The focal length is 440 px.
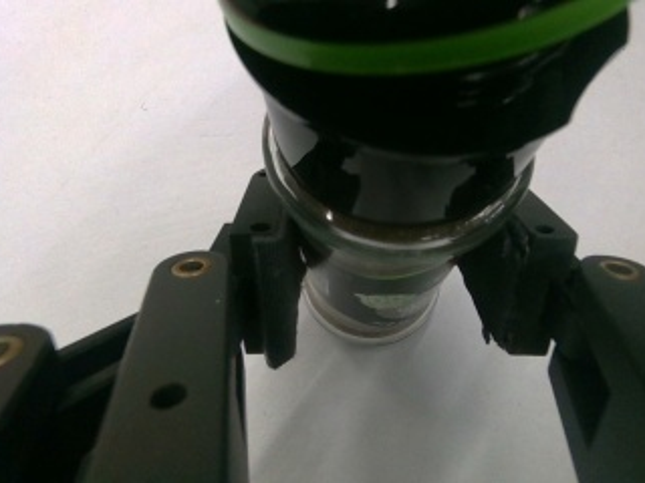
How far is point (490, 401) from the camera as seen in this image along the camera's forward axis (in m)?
0.12

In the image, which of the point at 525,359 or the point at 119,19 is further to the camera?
the point at 119,19

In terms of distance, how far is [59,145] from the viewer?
0.17m

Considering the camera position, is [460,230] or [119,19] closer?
[460,230]

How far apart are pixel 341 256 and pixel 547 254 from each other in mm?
33

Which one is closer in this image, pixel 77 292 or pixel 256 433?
pixel 256 433

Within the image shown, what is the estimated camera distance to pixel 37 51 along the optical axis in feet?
0.61

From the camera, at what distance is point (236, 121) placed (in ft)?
0.55

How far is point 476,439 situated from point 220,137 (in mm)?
132

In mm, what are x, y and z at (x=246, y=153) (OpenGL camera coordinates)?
(-27, 32, -161)

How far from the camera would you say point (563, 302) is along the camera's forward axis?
6.7cm

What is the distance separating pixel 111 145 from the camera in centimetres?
16.6

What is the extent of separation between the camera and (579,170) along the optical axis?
15.1 centimetres

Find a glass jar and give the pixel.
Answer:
[400, 202]

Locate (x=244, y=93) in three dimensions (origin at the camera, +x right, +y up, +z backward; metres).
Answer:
(-0.030, 0.058, -0.173)

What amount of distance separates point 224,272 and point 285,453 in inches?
3.01

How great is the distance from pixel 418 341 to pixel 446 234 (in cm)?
7.7

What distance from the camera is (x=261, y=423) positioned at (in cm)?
12.4
